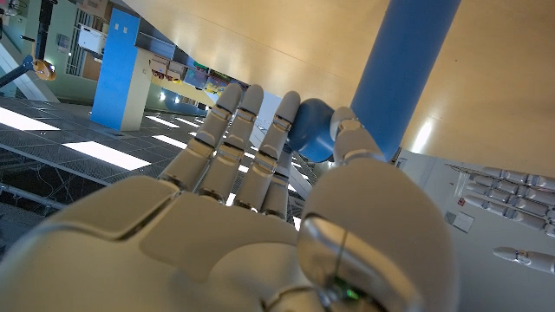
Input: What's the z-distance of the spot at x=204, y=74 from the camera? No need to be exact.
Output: Around 480 cm.
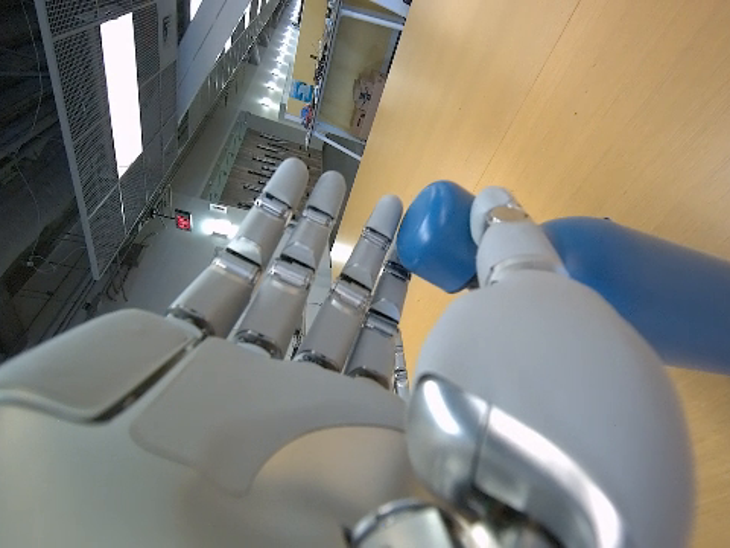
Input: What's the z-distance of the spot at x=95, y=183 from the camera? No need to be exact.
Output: Around 284 cm.
